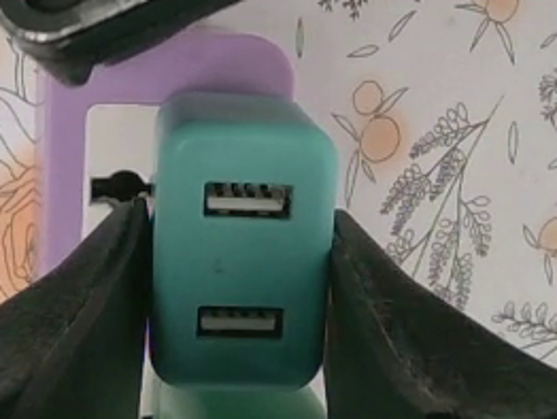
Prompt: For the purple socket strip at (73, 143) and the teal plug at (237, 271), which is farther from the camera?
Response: purple socket strip

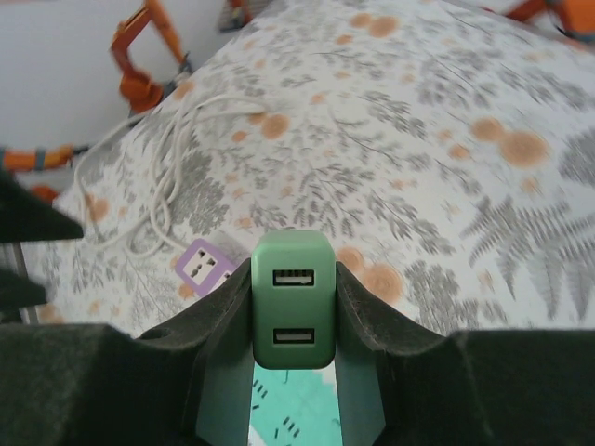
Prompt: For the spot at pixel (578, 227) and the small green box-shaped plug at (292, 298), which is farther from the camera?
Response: spot at pixel (578, 227)

